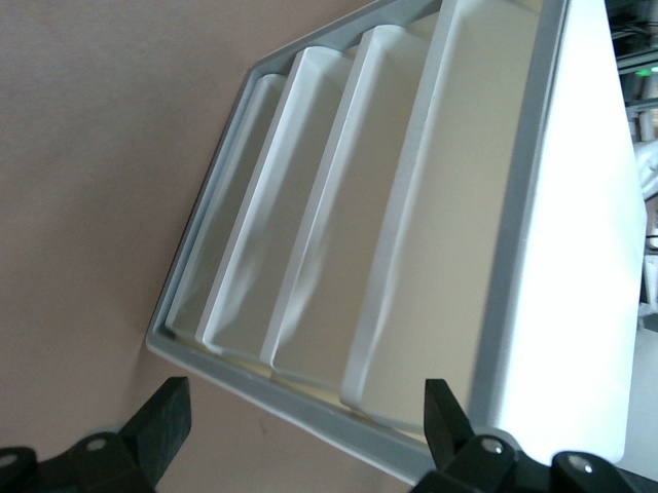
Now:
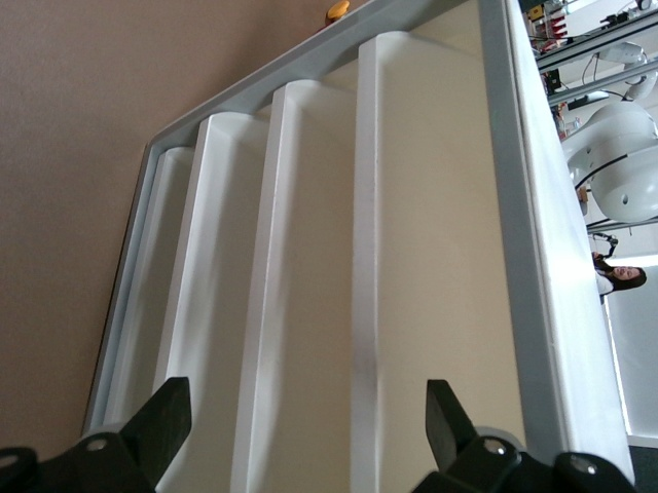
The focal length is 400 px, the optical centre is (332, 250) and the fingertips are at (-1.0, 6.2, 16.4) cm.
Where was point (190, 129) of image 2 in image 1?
[287, 59]
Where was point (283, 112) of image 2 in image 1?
[366, 54]
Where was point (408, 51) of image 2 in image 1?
[486, 7]
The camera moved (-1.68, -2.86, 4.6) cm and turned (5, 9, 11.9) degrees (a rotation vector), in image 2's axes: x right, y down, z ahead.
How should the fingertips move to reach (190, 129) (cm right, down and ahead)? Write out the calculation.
Match in image 1: (287, 59)
Lens distortion: small, but the parallax is too slight for a reliable depth
Depth by eye ≈ 30.3 cm
Right of the camera = (x - centre x) × depth / focal length = (190 - 332) × 30.3 / 400 = -10.8 cm
Down from the camera = (y - centre y) × depth / focal length = (129 - 250) × 30.3 / 400 = -9.2 cm
Offset = (right, down, depth) - fingertips = (-10.8, -9.2, 30.3) - (-1.0, 6.2, 16.4) = (-9.8, -15.4, 13.9) cm
If I closed now, would that point be between the fingertips? no
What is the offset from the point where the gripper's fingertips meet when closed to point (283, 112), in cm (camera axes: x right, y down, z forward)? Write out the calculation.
Match in image 1: (366, 54)
Lens distortion: small
Without the rotation = (366, 54) rotated by (-5, -9, -11.9) degrees = (267, 98)
Disparity in x = 267 - 283 = -16 px
Pixels from centre = 267 - 332 = -65 px
Depth = (focal length × move right - pixels from centre × move ahead) / disparity = (400 × (-1.68) - (-65) × 4.6) / (-16) = (-672 - (-299)) / (-16) = -373 / (-16) = 23.3 cm
Right of the camera = (x - centre x) × depth / focal length = (283 - 332) × 23.3 / 400 = -2.9 cm
Down from the camera = (y - centre y) × depth / focal length = (112 - 250) × 23.3 / 400 = -8.0 cm
Offset = (right, down, depth) - fingertips = (-2.9, -8.0, 23.3) - (-1.0, 6.2, 16.4) = (-1.9, -14.2, 6.9) cm
If I closed now, would that point be between the fingertips? no
